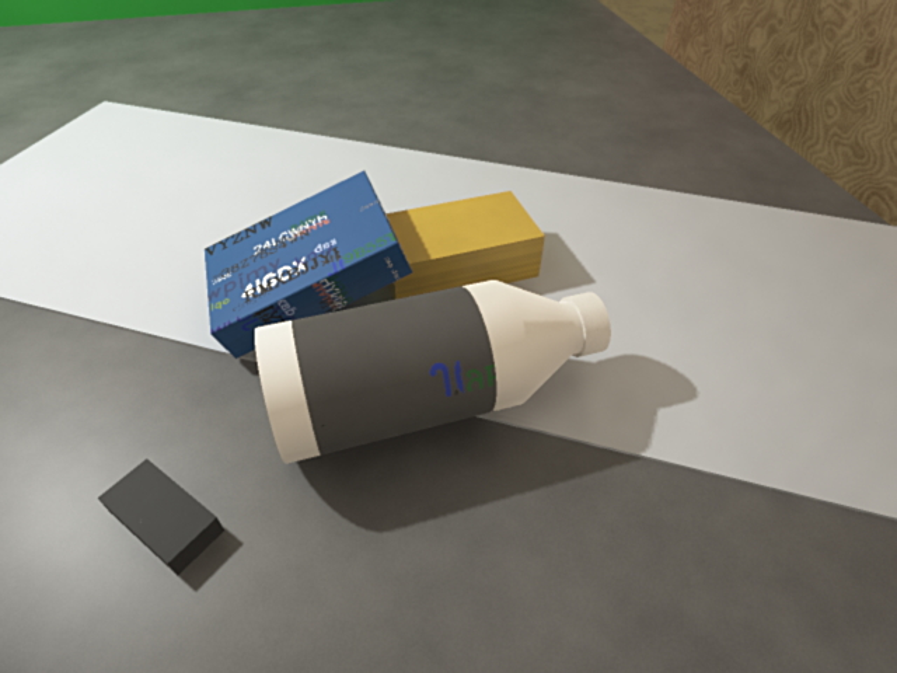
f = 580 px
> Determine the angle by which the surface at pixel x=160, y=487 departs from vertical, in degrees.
90 deg.
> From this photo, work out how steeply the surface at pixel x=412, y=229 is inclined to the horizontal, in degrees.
0 deg.
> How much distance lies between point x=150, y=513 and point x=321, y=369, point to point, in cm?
9 cm.
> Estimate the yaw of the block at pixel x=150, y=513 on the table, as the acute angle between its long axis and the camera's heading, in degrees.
55 deg.
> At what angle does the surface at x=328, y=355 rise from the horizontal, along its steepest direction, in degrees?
20 deg.
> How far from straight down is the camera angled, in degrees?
44 deg.
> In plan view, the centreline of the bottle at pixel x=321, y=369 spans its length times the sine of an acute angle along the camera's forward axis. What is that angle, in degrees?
17 deg.
